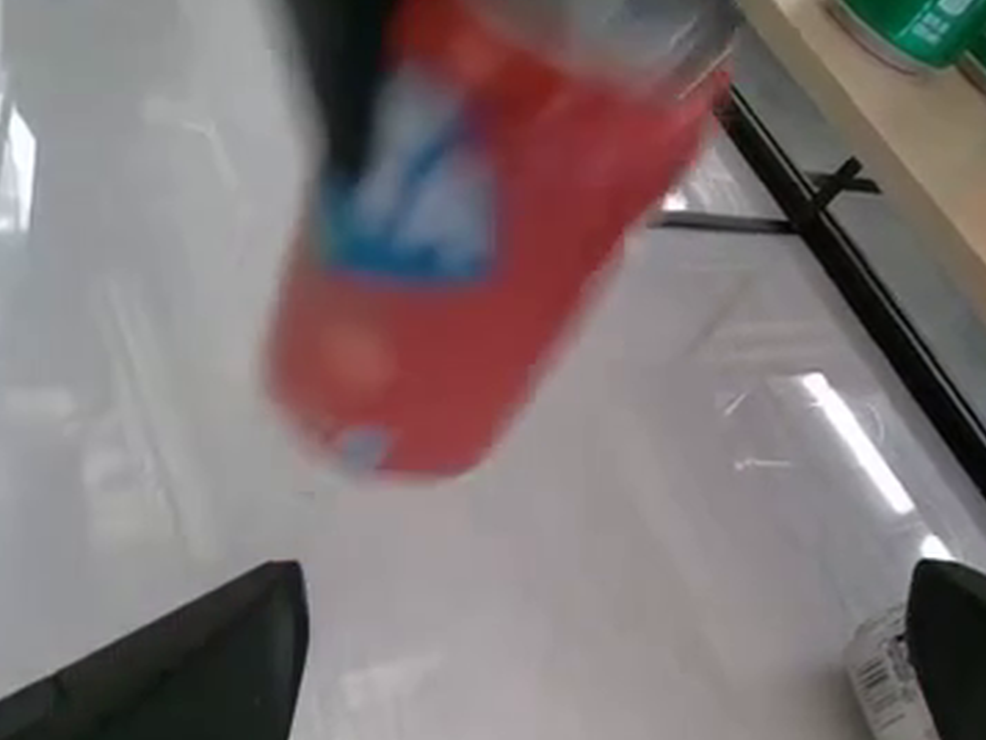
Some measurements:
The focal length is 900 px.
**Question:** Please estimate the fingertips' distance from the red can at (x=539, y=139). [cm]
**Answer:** 7.4 cm

